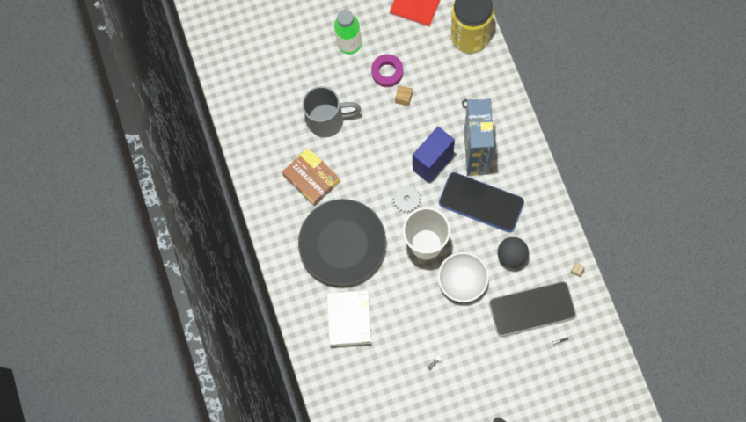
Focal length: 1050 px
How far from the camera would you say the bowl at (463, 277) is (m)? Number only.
1.91
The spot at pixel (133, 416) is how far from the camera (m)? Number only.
2.54
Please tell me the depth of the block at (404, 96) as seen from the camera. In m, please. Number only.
1.97
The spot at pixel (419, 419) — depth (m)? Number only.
1.85
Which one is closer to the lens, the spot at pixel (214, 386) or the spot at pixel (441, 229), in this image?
spot at pixel (214, 386)
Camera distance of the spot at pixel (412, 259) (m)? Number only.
1.92
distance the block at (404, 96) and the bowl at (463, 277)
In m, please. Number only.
0.36
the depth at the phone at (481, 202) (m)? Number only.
1.94
